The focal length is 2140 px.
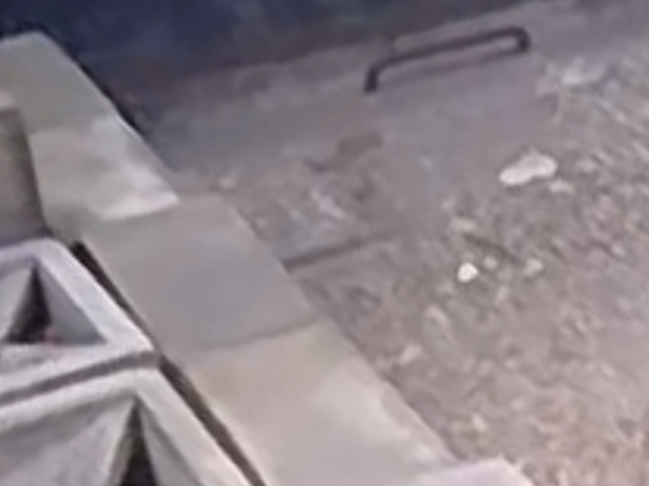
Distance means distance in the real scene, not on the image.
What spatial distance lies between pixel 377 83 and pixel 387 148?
0.12m

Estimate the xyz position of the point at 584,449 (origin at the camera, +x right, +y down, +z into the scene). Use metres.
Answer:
(0.178, 0.141, 1.453)

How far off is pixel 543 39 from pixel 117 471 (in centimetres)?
99.5

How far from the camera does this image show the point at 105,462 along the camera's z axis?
118.6 centimetres

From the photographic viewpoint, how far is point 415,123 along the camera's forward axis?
6.304ft

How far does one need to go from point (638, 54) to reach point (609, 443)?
66.2 cm

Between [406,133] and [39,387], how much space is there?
2.472 ft

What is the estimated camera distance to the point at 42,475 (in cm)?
119.5

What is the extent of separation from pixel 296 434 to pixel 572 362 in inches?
17.95

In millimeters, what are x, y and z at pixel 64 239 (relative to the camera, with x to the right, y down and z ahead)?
(-169, -2, 1394)

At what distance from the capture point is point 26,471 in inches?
47.15

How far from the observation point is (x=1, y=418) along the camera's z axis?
46.73 inches

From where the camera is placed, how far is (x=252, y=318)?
4.145 ft

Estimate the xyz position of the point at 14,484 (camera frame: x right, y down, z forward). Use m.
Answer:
(-0.173, 0.134, 1.194)

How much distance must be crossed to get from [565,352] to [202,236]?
14.64 inches

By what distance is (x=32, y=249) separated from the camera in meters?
1.35

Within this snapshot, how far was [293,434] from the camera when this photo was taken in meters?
1.16

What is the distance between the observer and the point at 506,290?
1.66m
